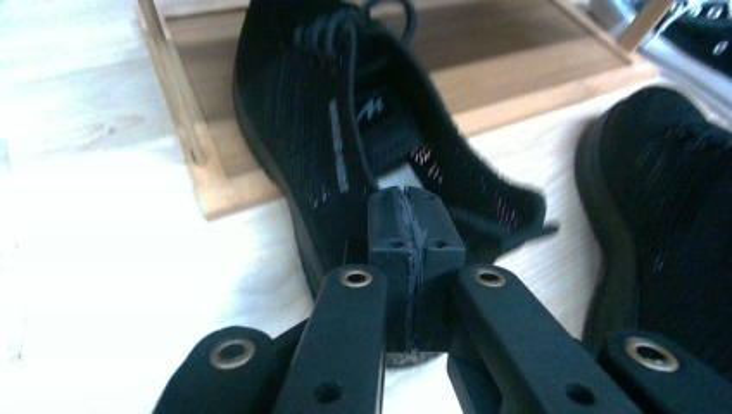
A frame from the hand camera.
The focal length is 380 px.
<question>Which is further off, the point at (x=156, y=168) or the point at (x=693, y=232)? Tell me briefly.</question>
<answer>I think the point at (x=156, y=168).</answer>
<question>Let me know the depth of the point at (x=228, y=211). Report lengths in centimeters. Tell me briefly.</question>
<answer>Close to 23.4 cm.</answer>
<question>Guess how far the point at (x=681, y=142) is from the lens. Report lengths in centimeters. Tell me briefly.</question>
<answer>Close to 22.8 cm.</answer>
